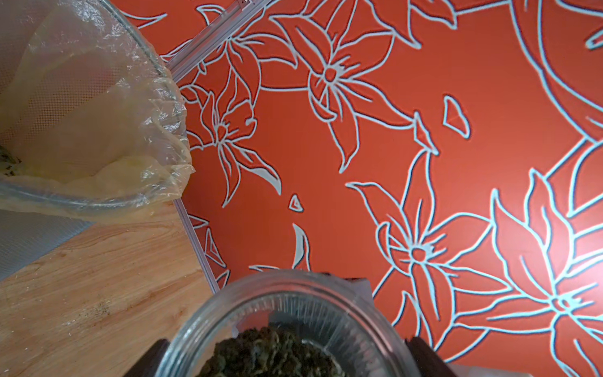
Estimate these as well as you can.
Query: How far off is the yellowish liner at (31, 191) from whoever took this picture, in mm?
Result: 154 mm.
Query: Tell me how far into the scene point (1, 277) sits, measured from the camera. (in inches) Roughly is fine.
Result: 12 in.
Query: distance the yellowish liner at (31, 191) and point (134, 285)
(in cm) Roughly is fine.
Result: 38 cm.
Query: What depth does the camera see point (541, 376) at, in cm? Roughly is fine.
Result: 53 cm.
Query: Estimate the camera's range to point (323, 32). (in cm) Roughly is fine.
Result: 62 cm.
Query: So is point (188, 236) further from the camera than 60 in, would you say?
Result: No.
